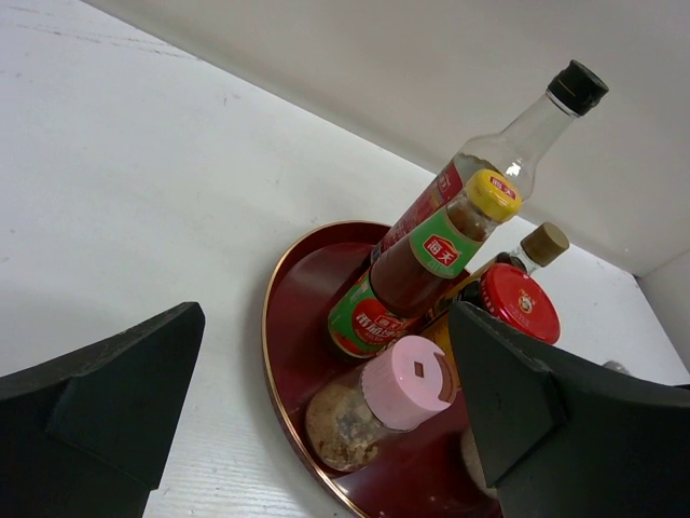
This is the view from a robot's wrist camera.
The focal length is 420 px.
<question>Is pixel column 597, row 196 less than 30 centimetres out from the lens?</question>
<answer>no</answer>
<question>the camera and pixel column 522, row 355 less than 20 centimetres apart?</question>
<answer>yes</answer>
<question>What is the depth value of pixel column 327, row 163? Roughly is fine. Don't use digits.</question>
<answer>fifty-two centimetres</answer>
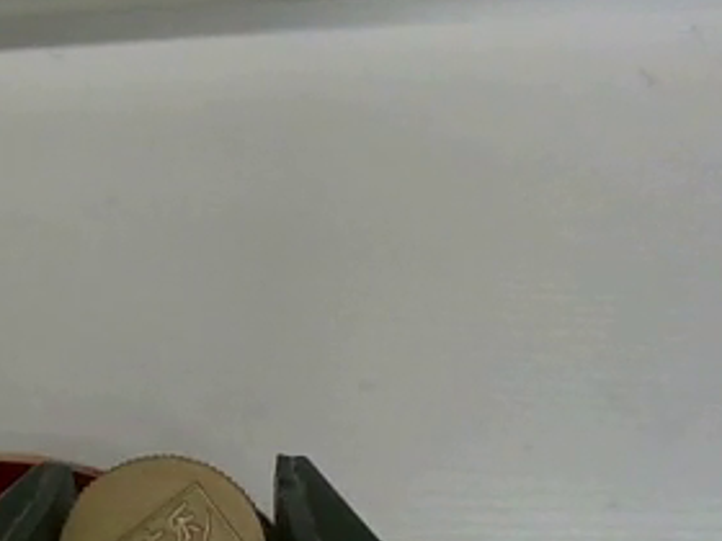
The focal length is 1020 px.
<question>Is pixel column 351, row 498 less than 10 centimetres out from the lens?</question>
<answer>no</answer>
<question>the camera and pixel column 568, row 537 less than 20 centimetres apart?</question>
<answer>no</answer>
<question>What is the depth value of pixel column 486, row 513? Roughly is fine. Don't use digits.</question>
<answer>thirty-five centimetres</answer>
